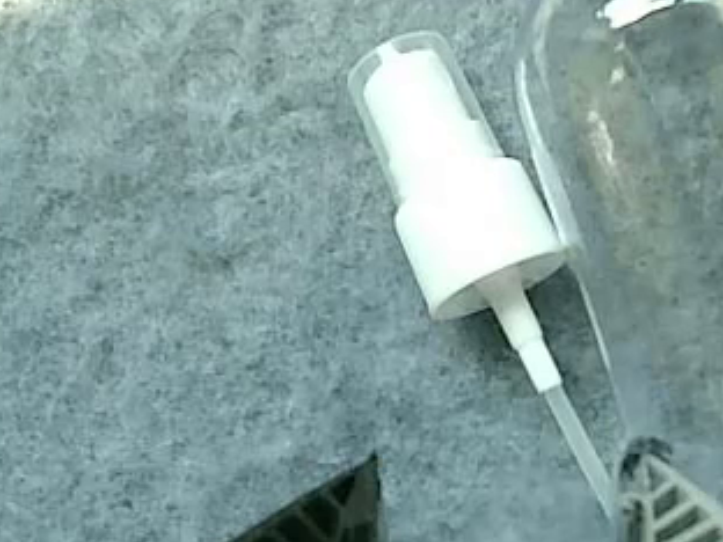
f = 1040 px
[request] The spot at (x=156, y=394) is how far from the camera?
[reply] approx. 18.4 centimetres
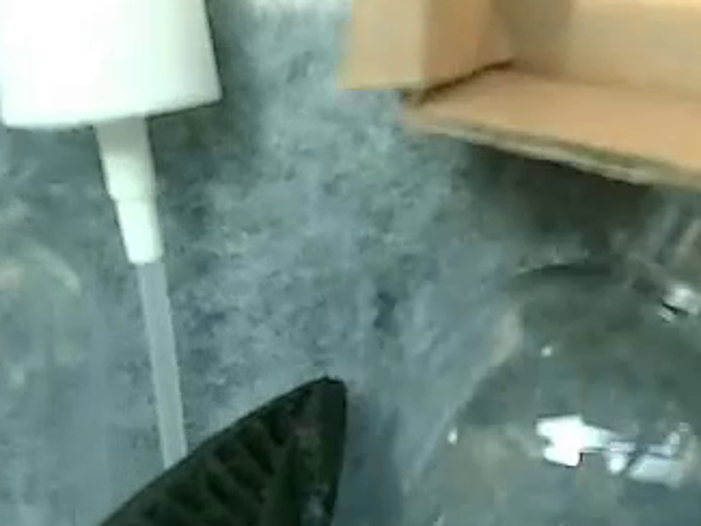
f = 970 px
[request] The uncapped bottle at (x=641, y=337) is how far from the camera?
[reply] approx. 11.3 centimetres
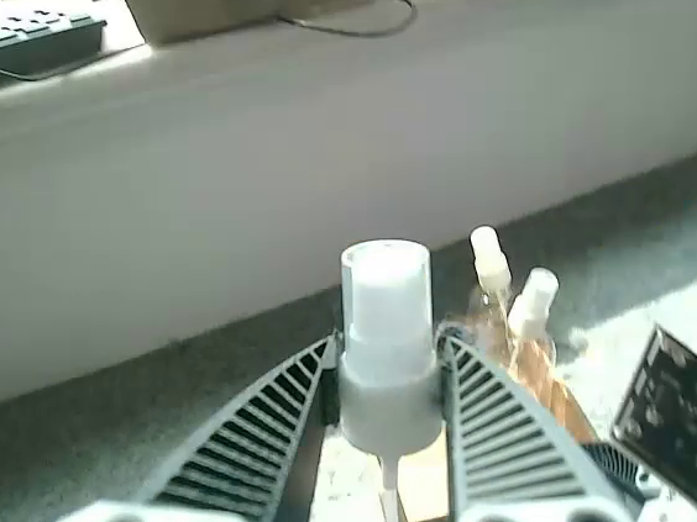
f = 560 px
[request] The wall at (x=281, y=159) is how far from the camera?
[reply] approx. 49.7 centimetres
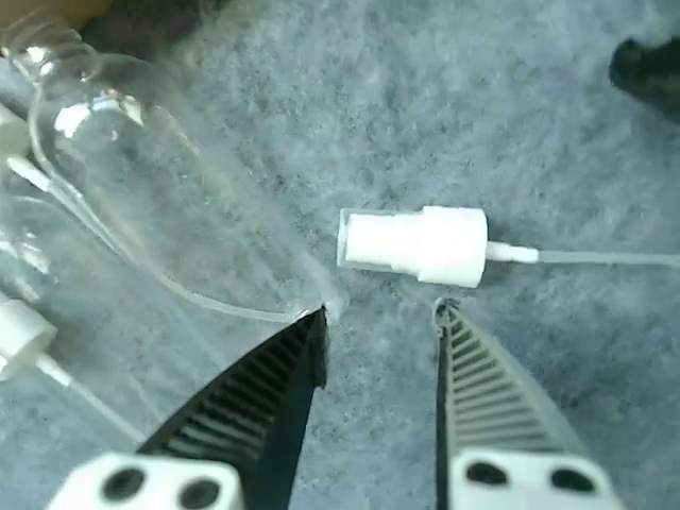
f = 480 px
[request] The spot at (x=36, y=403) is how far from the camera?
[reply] approx. 18.3 centimetres
